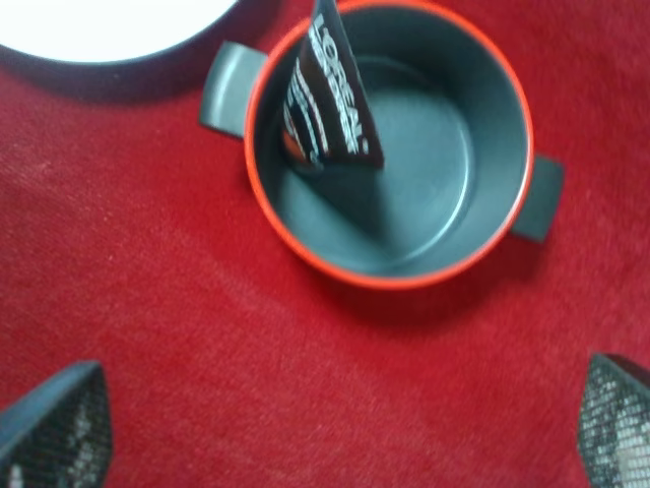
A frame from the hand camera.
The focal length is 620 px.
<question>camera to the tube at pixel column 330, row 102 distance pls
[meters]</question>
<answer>roughly 0.268 m</answer>
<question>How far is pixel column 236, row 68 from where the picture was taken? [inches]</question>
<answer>roughly 11.9 in</answer>
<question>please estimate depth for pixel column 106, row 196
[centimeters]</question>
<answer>roughly 35.2 cm</answer>
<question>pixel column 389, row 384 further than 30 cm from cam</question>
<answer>yes</answer>
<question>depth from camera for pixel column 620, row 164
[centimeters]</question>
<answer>roughly 39.6 cm</answer>
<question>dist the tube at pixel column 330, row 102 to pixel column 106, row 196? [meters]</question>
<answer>roughly 0.155 m</answer>
